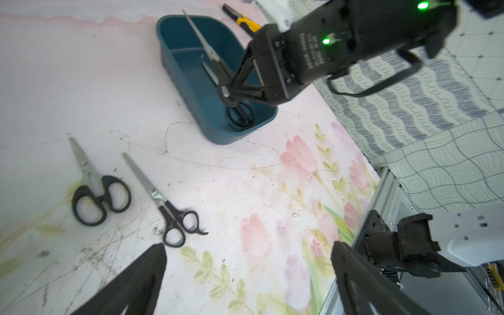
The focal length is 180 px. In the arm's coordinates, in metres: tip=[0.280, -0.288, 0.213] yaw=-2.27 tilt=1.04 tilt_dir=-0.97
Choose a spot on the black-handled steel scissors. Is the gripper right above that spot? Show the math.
Black-handled steel scissors: at (97, 183)
Spot straight below the gripper: (190, 257)
Error right in the picture: about -0.134 m
Error up in the picture: about 0.080 m
Picture right, in the arm's axes = (cos(yaw), sin(yaw)) = (cos(-2.27), sin(-2.27)) = (-0.644, -0.765)
Picture up, in the arm's axes = (-sin(yaw), cos(yaw)) = (0.765, -0.644)
Move = error right * picture right + error up * picture up = -0.134 * (-0.644, -0.765) + 0.080 * (0.765, -0.644) = (0.147, 0.051) m
Target = tip + move = (0.280, -0.288) + (0.147, 0.051) = (0.427, -0.237) m
Distance to move = sqrt(0.147^2 + 0.051^2) = 0.156 m
Lined up (within 0.02 m)? 0.156 >= 0.02, so no
